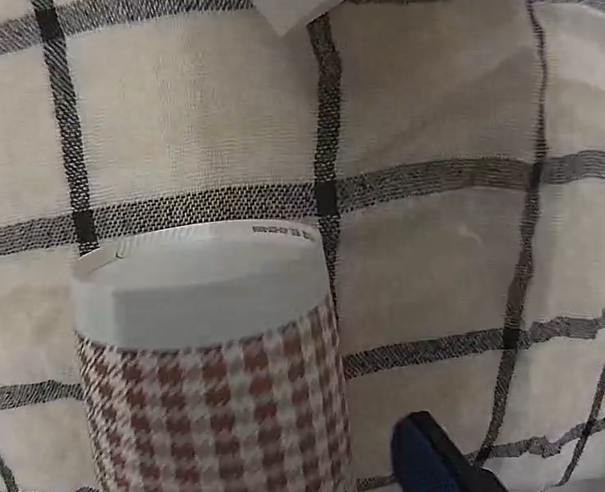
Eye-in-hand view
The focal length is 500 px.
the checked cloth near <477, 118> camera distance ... 12.7 centimeters
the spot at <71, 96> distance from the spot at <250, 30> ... 4.8 centimeters
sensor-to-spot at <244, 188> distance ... 12.7 centimeters
